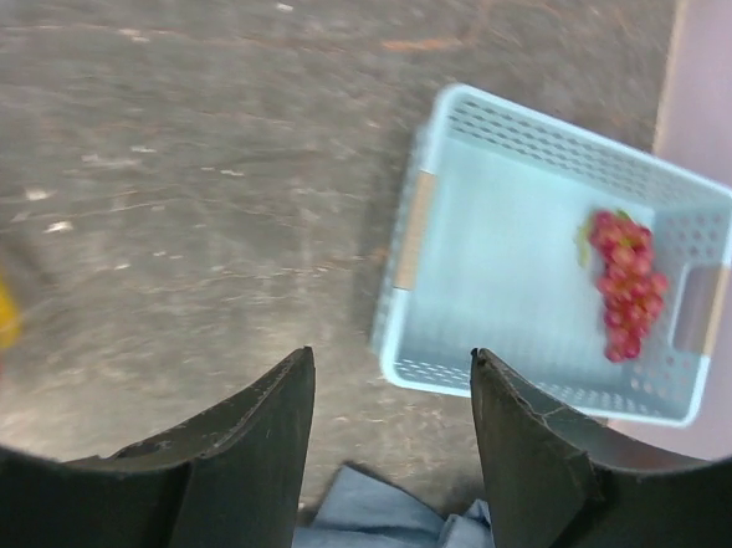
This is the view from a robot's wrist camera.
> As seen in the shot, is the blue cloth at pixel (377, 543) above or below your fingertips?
below
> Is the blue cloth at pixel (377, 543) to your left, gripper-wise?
yes
